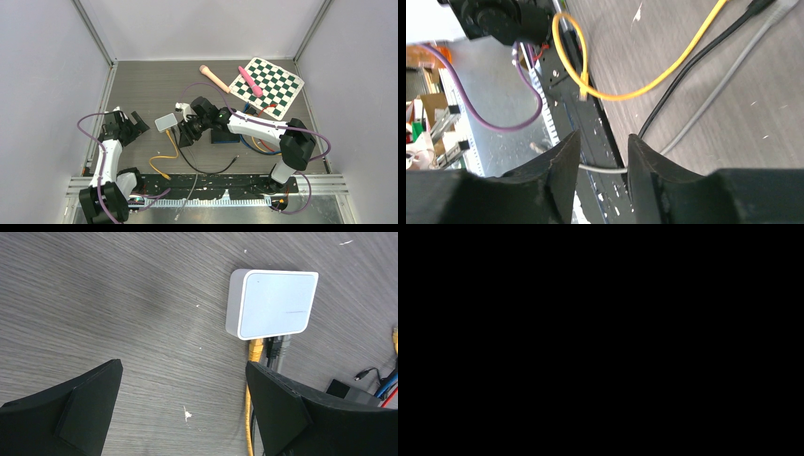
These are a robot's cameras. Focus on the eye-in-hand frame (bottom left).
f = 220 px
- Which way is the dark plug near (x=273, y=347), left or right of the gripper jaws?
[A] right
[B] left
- A
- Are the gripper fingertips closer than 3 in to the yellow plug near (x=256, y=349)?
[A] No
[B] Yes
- A
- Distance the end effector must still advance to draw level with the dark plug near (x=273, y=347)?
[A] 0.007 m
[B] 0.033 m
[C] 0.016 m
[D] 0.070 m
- D
